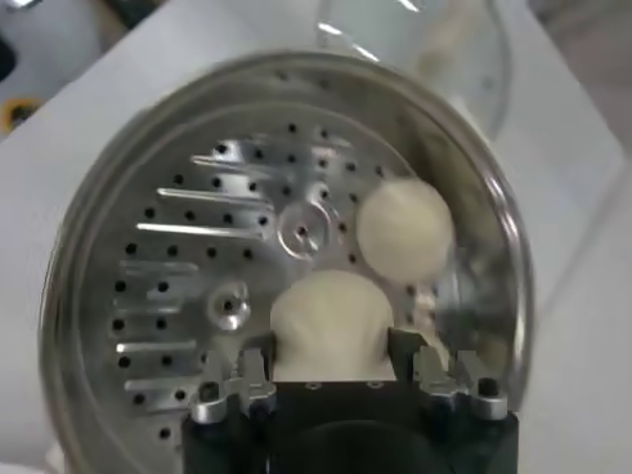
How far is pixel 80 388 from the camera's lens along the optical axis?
0.215 metres

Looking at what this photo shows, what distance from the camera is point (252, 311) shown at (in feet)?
0.945

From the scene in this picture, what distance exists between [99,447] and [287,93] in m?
0.240

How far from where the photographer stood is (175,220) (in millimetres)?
270

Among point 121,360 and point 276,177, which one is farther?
point 276,177

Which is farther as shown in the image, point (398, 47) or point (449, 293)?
point (398, 47)

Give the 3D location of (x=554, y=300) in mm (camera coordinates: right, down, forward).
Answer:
(343, 92, 607)

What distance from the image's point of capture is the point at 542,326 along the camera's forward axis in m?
0.595

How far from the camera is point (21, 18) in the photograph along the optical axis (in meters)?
0.813

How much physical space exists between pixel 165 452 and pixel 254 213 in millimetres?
163

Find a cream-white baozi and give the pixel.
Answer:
(331, 316)

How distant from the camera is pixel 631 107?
30.08 inches

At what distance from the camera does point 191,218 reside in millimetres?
275

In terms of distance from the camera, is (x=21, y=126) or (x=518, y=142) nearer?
(x=21, y=126)

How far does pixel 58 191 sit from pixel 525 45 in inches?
25.05

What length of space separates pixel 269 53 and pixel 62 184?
0.845 feet

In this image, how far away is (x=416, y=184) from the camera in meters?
0.305

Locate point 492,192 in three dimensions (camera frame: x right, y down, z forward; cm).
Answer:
(12.2, -3.1, 29.4)
